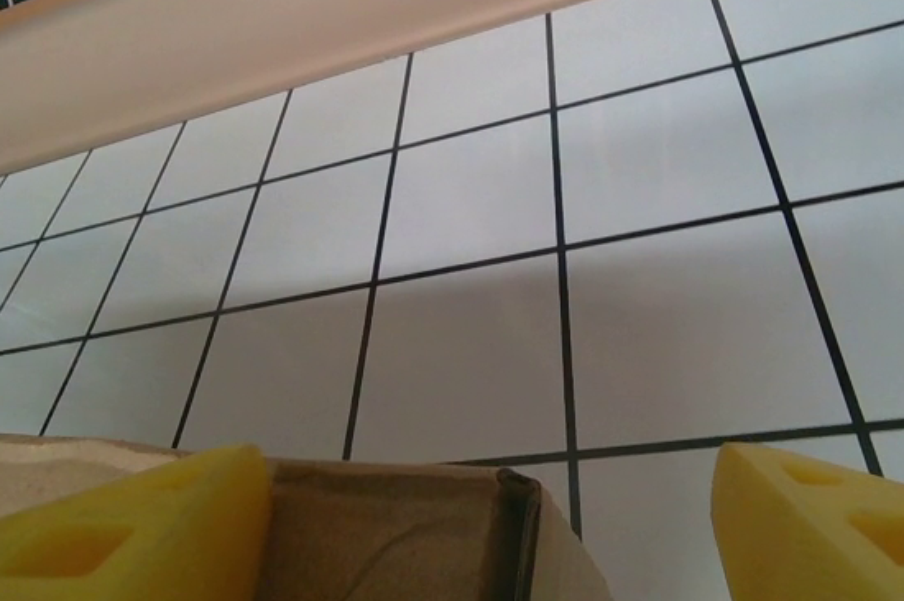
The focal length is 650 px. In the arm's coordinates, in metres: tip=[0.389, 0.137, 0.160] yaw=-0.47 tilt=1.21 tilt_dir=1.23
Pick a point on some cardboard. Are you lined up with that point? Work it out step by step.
Cardboard: pixel (387, 549)
Going straight down, the gripper lands at: (490, 484)
Error right in the picture ≈ -0.015 m
Error up in the picture ≈ -0.008 m
Picture right, in the arm's axes = (cos(yaw), sin(yaw)) = (cos(-0.47), sin(-0.47)) = (0.892, -0.453)
Picture up, in the arm's axes = (-sin(yaw), cos(yaw)) = (0.453, 0.892)
Move = error right * picture right + error up * picture up = -0.015 * (0.892, -0.453) + (-0.008) * (0.453, 0.892) = (-0.017, 0.000) m
New position = tip + move = (0.389, 0.137) + (-0.017, 0.000) = (0.372, 0.137) m
Distance to move = sqrt((-0.017)^2 + 0.000^2) = 0.017 m
Lined up (within 0.02 m)? 0.017 < 0.02, so yes
